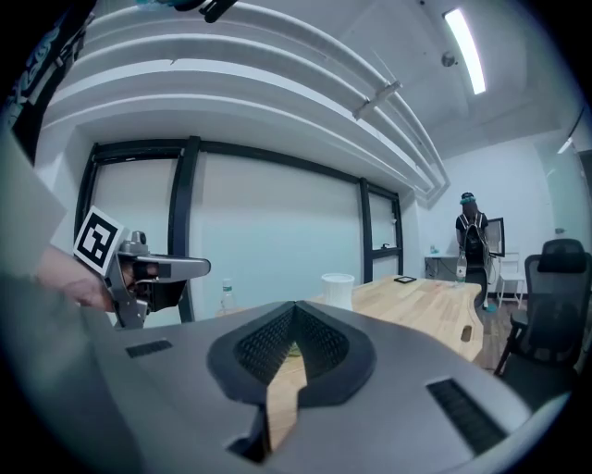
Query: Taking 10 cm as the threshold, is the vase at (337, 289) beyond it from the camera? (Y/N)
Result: Y
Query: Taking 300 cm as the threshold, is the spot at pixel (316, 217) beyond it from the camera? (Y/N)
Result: N
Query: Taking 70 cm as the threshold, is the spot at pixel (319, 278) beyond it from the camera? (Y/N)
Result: Y
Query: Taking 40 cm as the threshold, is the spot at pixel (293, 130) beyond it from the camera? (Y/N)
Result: Y
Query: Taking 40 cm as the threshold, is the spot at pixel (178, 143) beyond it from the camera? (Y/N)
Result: Y
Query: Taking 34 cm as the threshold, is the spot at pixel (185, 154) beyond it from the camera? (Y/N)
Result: Y
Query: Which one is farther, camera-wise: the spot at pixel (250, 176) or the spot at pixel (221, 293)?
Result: the spot at pixel (250, 176)
